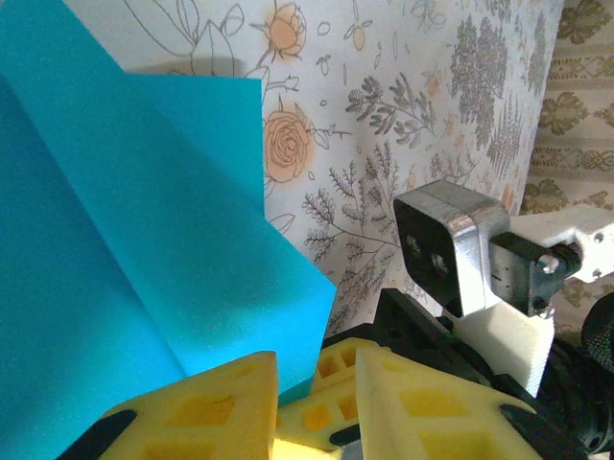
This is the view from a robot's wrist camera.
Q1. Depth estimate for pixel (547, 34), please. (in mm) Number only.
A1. 494

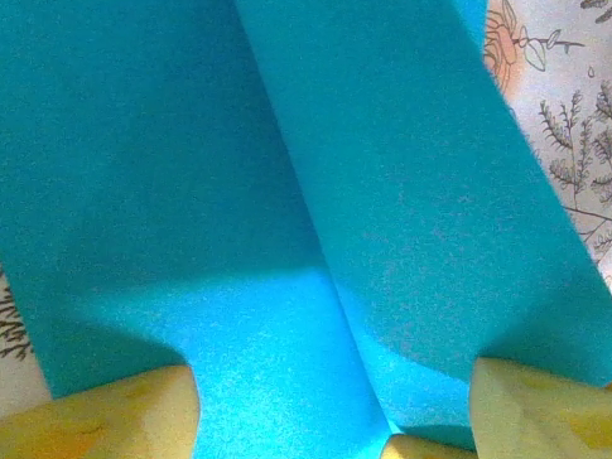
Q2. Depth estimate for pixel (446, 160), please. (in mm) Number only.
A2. 77

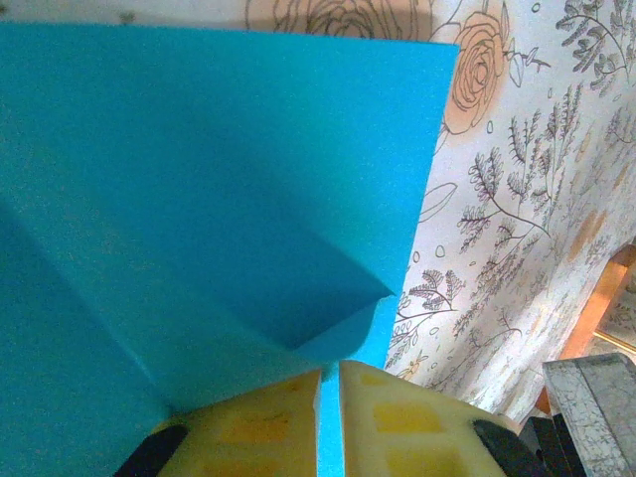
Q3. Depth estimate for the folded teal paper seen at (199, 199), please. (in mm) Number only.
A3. 58

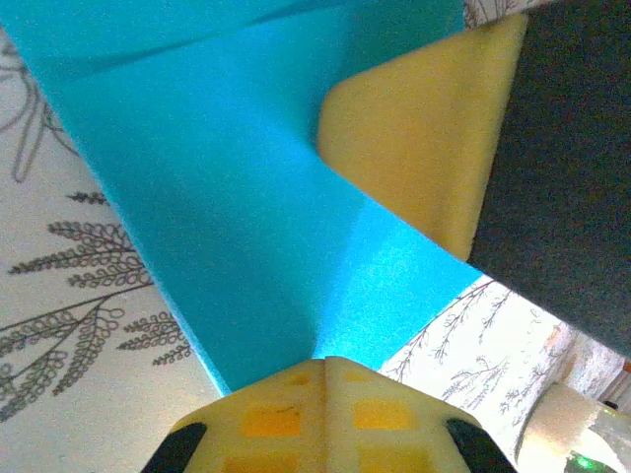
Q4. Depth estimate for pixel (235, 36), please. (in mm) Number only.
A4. 67

